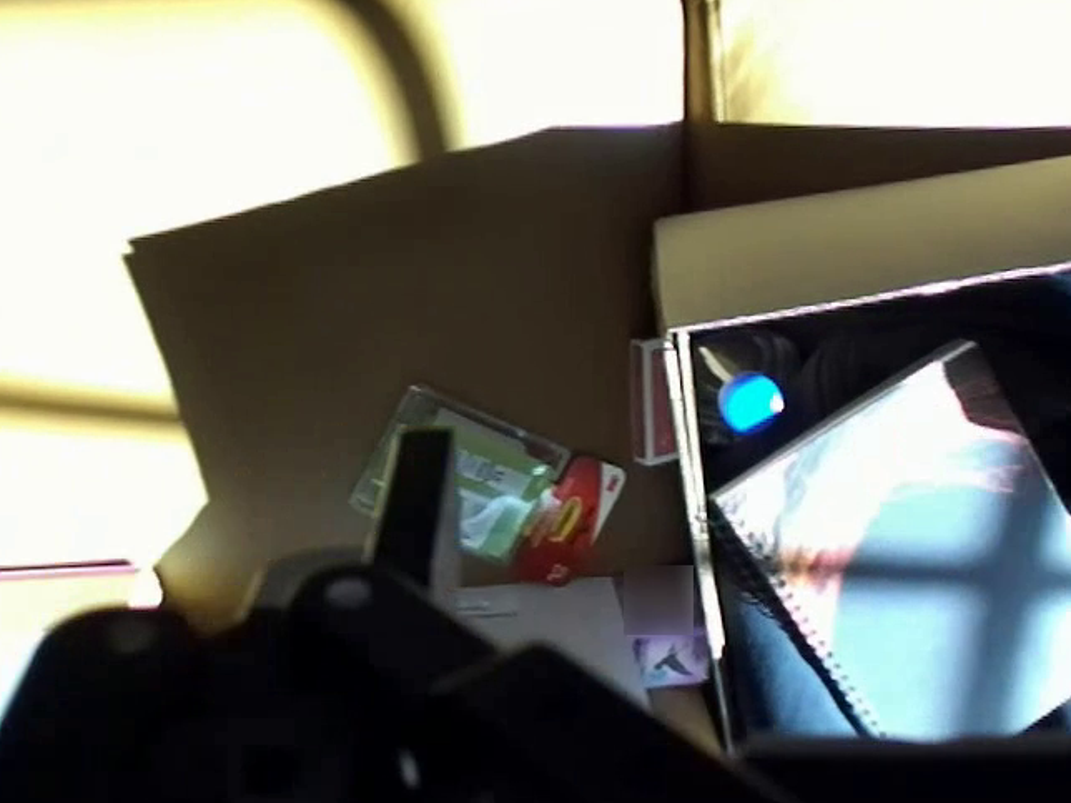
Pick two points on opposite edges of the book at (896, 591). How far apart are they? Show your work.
Physical span ≈ 15.2 cm
Edges: (807, 647), (1054, 493)
Span in the image = √((1054 - 807)² + (647 - 493)²) = 291 px
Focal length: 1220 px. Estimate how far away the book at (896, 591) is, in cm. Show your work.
Distance from the camera = focal length × physical span / span in the image = 1220 × 15.2 / 291 = 63.7 cm
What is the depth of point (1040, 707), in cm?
66.7
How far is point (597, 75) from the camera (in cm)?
82.4
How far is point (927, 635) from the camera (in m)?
0.647
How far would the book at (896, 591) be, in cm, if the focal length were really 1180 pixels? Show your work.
Distance from the camera = focal length × physical span / span in the image = 1180 × 15.2 / 291 = 61.6 cm
